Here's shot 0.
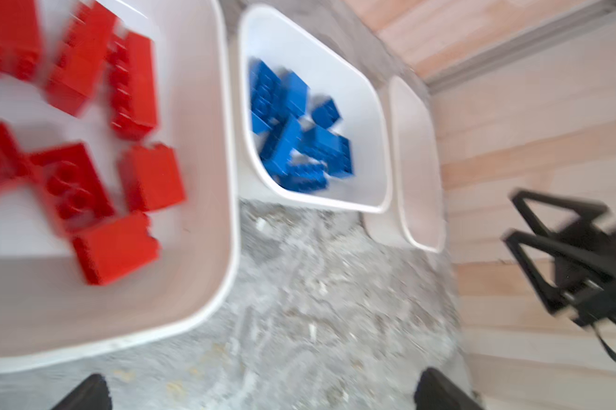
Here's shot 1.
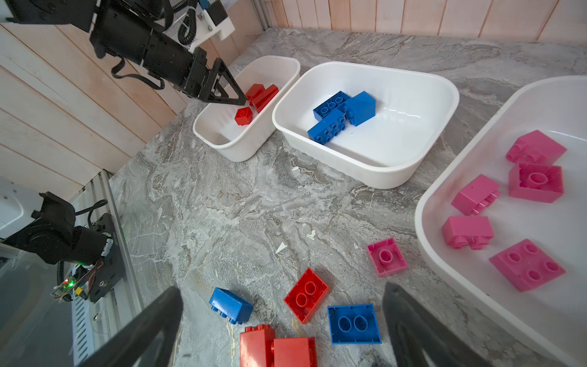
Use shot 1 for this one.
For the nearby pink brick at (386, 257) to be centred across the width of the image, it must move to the left.
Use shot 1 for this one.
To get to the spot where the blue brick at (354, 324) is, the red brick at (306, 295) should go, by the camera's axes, 4.7 cm right, 1.5 cm down and 2.6 cm back.
